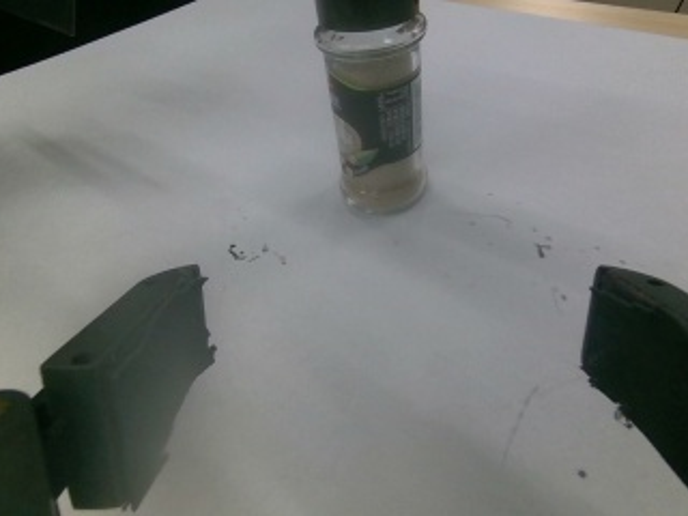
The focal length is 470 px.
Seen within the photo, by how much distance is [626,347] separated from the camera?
0.261 ft

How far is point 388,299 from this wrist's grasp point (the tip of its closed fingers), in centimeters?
6.8

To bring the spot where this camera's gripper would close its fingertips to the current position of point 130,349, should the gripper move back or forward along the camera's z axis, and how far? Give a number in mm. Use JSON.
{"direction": "back", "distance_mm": 54}

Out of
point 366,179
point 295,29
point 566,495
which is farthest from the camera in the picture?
point 295,29

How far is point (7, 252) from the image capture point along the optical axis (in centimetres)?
23.3

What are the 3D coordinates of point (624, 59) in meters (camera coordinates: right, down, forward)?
(0.177, -0.126, 0.290)

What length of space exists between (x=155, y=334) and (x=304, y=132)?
230mm

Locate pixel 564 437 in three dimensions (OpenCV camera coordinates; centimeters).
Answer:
(6.4, 5.2, 13.5)

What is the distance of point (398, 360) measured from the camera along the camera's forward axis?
161 mm

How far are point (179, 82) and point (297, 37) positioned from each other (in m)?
0.106

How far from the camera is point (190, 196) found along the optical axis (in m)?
0.247

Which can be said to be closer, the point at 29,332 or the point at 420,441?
the point at 420,441

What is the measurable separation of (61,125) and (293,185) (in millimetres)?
203

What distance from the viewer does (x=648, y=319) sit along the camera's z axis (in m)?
0.075

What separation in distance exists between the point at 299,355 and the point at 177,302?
0.327 feet

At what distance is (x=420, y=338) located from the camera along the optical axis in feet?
0.543

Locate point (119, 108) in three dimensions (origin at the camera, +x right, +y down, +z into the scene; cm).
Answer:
(-16.1, -10.7, 33.7)

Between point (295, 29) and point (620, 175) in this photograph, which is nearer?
point (620, 175)

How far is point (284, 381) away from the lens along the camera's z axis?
161mm

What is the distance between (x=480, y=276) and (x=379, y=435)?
74 millimetres

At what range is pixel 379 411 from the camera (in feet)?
0.487

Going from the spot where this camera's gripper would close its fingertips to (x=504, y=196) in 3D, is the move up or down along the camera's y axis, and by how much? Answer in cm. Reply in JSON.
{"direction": "up", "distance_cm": 3.5}

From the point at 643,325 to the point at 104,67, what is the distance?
17.63 inches

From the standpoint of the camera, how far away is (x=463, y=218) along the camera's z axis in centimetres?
20.6

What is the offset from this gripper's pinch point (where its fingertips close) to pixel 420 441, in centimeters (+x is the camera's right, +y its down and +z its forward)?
(1.2, 4.9, 2.7)

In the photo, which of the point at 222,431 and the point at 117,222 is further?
the point at 117,222

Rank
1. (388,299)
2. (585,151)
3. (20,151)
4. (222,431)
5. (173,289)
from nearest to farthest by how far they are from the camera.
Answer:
1. (173,289)
2. (222,431)
3. (388,299)
4. (585,151)
5. (20,151)
